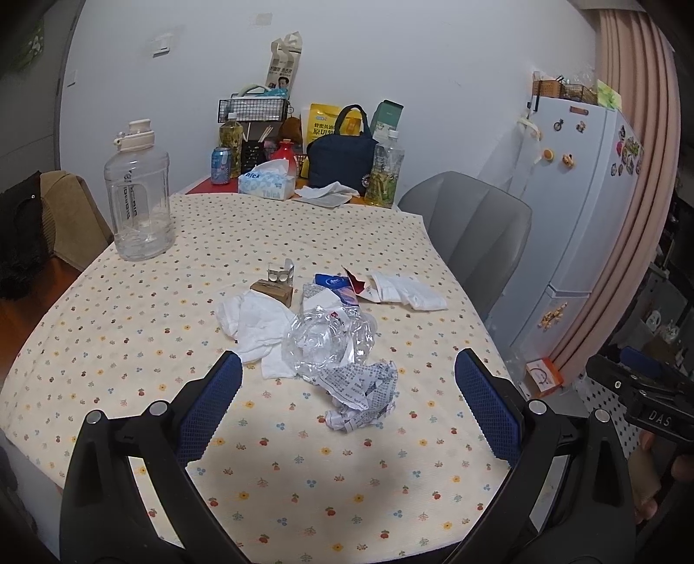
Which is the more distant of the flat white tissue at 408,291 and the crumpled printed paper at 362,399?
the flat white tissue

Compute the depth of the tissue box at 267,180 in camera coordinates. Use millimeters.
623 millimeters

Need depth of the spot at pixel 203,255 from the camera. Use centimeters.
39.0 centimeters

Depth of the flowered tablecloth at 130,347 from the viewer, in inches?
8.5 inches

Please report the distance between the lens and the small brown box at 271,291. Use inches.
12.0 inches

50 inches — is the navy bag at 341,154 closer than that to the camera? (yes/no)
yes

